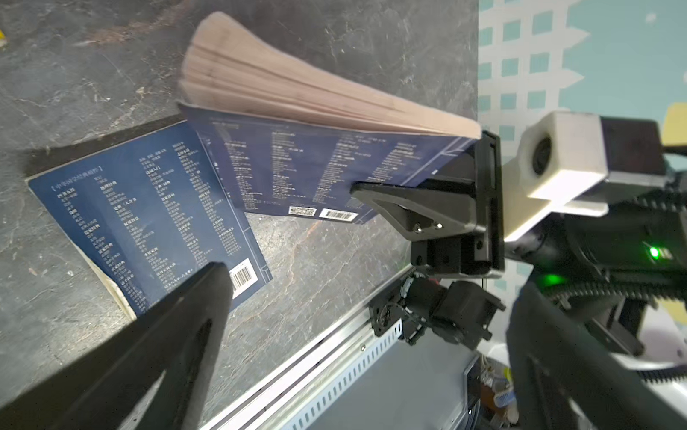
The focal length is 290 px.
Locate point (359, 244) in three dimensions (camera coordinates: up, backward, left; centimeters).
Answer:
(-4.3, -46.4, -2.5)

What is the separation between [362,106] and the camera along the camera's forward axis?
12.5 cm

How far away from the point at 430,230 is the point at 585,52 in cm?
52.7

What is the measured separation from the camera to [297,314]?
0.379 m

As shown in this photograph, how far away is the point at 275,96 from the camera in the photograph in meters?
0.118

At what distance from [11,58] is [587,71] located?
29.13 inches

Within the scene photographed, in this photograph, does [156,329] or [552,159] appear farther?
[552,159]

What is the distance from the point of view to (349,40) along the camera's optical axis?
0.392 meters

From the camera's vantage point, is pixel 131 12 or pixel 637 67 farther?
pixel 637 67

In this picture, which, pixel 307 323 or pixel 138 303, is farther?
pixel 307 323

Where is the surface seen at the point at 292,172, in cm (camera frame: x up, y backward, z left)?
(2.5, -17.5, 3.2)

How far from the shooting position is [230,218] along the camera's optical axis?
30.0cm

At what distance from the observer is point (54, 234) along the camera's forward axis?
0.668ft

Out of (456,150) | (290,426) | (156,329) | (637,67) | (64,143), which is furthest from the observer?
(637,67)

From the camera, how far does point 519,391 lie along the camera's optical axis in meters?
0.088

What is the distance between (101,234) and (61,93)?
0.106 m

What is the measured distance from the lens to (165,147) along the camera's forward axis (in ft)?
0.848

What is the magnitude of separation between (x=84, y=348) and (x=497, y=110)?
0.720 meters

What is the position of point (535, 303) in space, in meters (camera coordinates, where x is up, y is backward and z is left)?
(-0.024, -0.088, -0.055)

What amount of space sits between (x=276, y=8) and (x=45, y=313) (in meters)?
0.360

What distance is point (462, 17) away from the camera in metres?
0.571

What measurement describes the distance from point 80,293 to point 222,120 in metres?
0.207

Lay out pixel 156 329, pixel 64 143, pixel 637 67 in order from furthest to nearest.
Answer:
pixel 637 67 > pixel 64 143 > pixel 156 329
